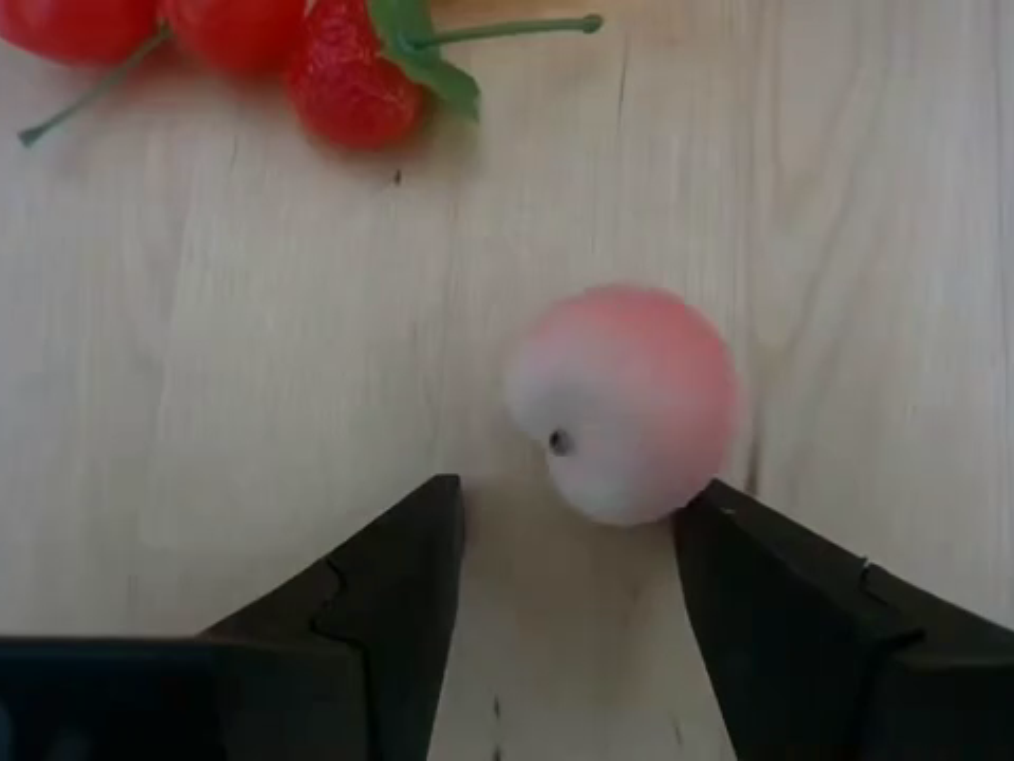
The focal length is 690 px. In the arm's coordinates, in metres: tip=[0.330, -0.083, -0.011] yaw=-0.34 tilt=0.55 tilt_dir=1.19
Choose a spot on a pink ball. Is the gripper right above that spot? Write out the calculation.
Pink ball: pixel (620, 379)
Spot straight below the gripper: (551, 507)
Offset right in the image ≈ 0.006 m
Offset up in the image ≈ 0.016 m
Image right, in the arm's axes = (cos(yaw), sin(yaw)) = (cos(-0.34), sin(-0.34)) = (0.943, -0.333)
Image up, in the arm's axes = (-sin(yaw), cos(yaw)) = (0.333, 0.943)
Move = offset right * image right + offset up * image up = 0.006 * (0.943, -0.333) + 0.016 * (0.333, 0.943) = (0.011, 0.013) m
Goal = tip + move = (0.330, -0.083) + (0.011, 0.013) = (0.341, -0.070) m
Length of the move = sqrt(0.011^2 + 0.013^2) = 0.017 m
Lined up (within 0.02 m)? 0.017 < 0.02, so yes
